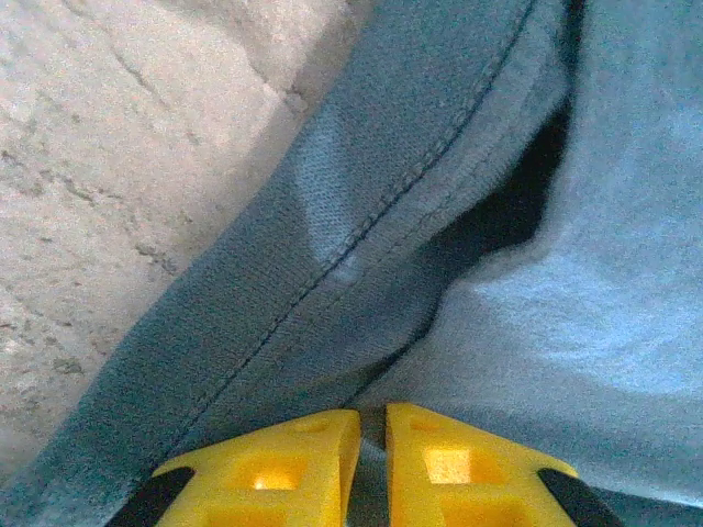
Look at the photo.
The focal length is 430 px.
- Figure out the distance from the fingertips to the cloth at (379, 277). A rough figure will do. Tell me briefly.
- About 4 cm.
